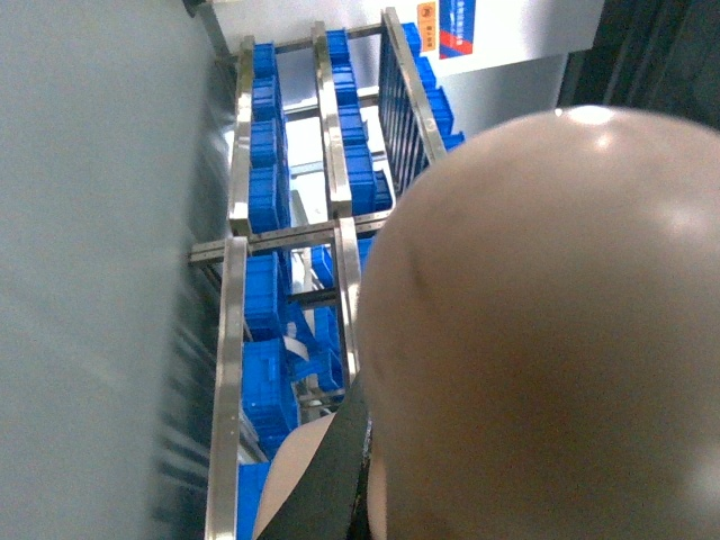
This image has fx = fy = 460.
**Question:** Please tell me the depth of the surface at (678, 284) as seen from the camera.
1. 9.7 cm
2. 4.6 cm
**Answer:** 2

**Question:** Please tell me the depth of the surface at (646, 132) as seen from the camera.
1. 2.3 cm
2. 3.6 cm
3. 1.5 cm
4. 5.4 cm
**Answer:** 4

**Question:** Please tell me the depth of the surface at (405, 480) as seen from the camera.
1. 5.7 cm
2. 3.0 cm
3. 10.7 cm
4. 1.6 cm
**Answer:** 1

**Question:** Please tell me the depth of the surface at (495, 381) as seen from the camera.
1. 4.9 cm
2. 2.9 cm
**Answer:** 1

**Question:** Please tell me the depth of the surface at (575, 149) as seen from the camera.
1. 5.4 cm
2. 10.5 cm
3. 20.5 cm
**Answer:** 1

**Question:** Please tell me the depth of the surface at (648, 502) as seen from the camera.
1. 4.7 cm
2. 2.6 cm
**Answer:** 1

